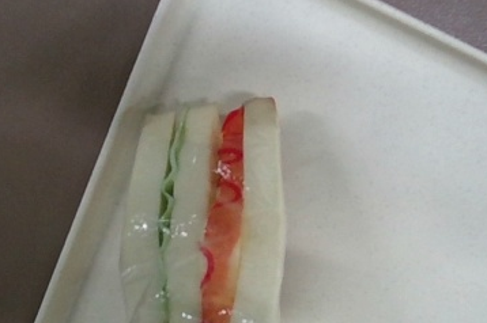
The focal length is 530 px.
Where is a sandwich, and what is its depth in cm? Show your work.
Location: (202, 272)
Edge pixels: (123, 286), (279, 286)
Span in the image = 279 - 123 = 156 px
Physical span ≈ 4.0 cm
Depth = focal length * physical span / span in the image = 530 * 4.0 / 156 = 13.6 cm
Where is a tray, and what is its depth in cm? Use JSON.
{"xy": [484, 258], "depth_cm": 21.0}
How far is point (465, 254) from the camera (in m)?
0.210
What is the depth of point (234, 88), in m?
0.200
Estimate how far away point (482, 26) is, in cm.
19.2
